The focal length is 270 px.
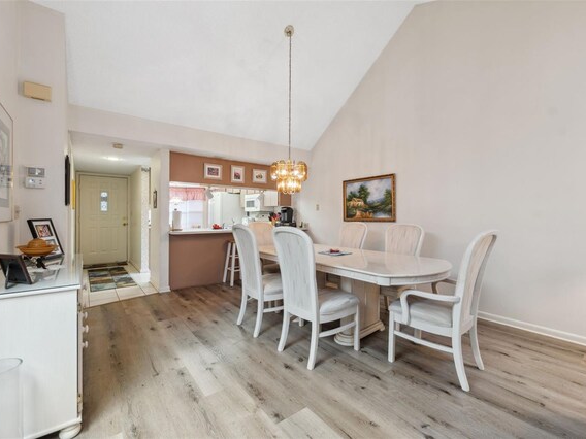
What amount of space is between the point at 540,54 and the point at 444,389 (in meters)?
3.10

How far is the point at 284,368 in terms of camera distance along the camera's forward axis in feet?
6.42

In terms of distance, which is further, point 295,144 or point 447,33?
point 295,144

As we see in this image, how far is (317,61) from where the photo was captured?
11.9 feet

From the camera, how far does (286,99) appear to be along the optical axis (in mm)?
4014

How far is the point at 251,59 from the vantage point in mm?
3265

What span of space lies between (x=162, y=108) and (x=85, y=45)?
0.93 m

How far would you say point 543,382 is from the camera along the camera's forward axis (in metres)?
1.76

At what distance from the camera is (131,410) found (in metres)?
1.55

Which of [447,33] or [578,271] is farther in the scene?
[447,33]

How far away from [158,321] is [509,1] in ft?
15.9

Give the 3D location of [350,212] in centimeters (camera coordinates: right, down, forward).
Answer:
(92, -11, 427)

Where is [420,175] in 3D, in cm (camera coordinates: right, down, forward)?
(163, -56, 338)

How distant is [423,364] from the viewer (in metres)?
2.00

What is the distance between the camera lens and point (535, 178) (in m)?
2.52

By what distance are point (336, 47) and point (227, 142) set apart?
80.3 inches

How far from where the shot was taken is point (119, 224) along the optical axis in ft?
20.5

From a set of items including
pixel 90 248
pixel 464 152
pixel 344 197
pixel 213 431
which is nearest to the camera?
pixel 213 431

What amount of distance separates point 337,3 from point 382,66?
111cm

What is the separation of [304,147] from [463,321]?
3.94m

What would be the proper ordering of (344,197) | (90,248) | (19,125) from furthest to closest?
1. (90,248)
2. (344,197)
3. (19,125)

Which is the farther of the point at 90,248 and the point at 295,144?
the point at 90,248

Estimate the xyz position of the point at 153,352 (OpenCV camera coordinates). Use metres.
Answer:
(-1.13, 1.08, 2.18)
